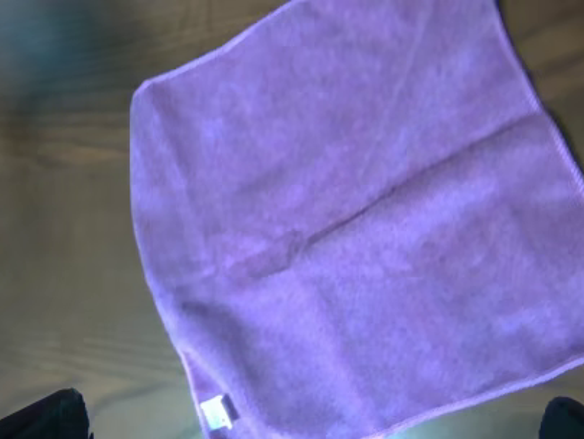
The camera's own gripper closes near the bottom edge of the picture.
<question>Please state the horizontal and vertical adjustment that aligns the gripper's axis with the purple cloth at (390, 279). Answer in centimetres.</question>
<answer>4.9 to the right / 6.3 down</answer>
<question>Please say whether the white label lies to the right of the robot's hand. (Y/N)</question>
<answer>N</answer>
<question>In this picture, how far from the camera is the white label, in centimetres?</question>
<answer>33.9</answer>
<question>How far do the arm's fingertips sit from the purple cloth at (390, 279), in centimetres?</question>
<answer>20.7</answer>
